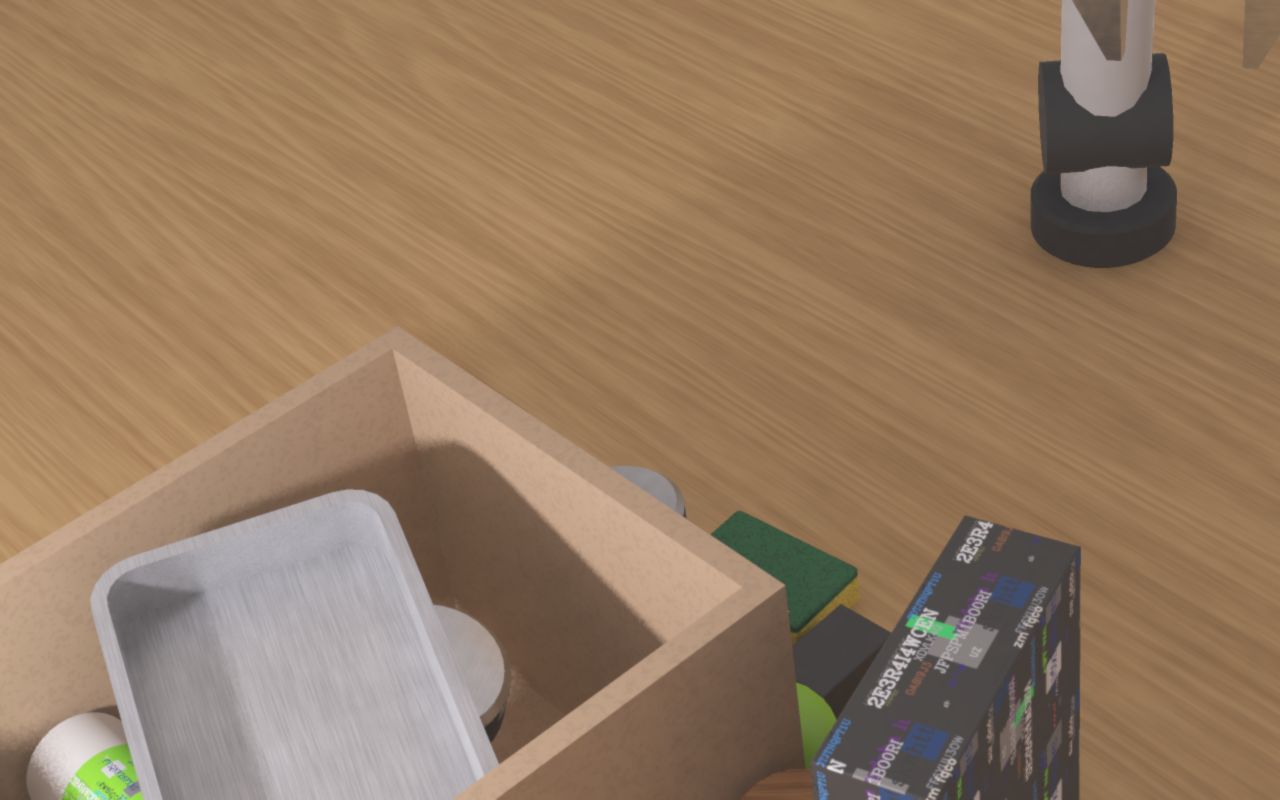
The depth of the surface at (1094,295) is 1.50 meters.
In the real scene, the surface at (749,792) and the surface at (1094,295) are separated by 0.58 meters, point to point.
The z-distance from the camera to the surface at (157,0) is 2.00 meters.
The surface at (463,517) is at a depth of 1.23 meters.
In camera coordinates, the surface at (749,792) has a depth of 1.06 meters.
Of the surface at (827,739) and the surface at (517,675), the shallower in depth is the surface at (827,739).
